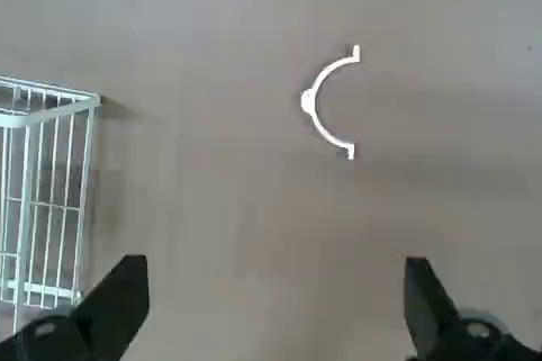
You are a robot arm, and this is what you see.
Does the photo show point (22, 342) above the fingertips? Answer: No
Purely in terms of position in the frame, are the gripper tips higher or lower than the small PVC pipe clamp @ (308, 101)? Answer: Lower
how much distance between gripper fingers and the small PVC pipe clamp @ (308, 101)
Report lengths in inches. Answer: Approx. 17.3 in
